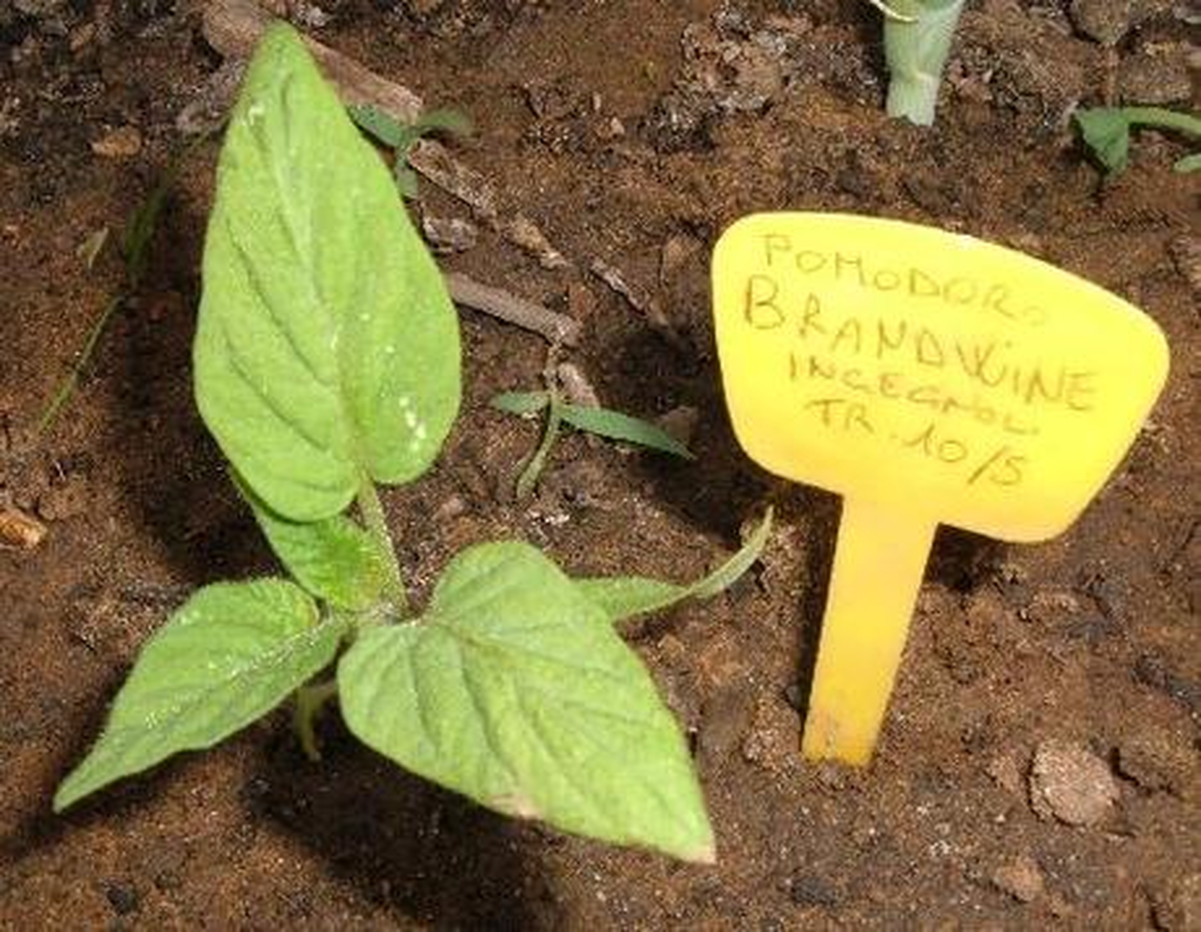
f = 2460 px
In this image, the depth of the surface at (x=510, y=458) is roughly 38.2 cm.
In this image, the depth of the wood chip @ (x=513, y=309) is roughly 39.5 cm.
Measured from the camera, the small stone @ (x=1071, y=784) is 34.4 cm away.
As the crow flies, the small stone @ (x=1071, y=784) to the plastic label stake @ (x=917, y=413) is 7.0 cm.
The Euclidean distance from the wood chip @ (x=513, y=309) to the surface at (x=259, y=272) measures 9.9 cm.
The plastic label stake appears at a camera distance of 30.3 cm.
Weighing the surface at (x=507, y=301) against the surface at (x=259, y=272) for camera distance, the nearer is the surface at (x=259, y=272).
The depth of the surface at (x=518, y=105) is 42.8 cm.
